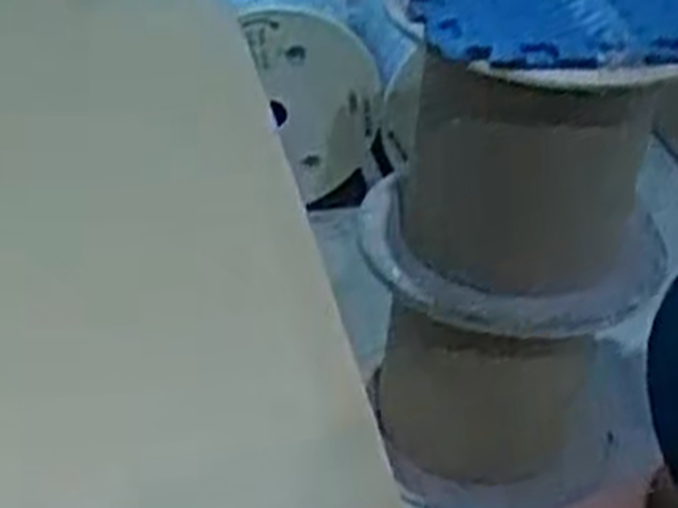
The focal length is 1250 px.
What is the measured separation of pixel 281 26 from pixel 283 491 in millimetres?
1360

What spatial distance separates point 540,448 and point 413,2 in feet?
1.919

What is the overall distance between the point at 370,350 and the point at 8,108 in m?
0.907

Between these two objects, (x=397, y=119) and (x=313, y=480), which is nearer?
(x=313, y=480)

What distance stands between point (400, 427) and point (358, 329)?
376 millimetres

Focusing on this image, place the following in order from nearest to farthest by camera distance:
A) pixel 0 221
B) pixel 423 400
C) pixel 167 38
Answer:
1. pixel 167 38
2. pixel 0 221
3. pixel 423 400

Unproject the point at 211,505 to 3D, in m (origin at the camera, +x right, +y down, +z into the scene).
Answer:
(-0.054, 0.107, 0.521)

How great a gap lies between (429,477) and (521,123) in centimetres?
45.8

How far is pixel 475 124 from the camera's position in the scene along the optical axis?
127.8cm

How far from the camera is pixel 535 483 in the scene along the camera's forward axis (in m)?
1.571

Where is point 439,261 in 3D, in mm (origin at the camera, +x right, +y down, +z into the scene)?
(109, 9, 1394)

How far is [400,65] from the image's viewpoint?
1.956 meters

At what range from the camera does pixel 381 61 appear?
1.969 meters

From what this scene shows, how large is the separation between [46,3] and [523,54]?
1.600ft

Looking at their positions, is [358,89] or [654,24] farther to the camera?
[358,89]

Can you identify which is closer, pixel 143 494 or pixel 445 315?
pixel 143 494

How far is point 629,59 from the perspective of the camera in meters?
1.221

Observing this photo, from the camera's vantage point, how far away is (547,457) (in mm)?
1567

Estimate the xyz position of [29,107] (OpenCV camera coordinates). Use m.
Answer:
(-0.255, -0.121, 1.023)

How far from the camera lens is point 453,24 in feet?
4.019

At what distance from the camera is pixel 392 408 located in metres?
1.433

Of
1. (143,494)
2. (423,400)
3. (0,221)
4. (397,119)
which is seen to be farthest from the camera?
(397,119)

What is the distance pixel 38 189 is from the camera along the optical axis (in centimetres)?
112.5
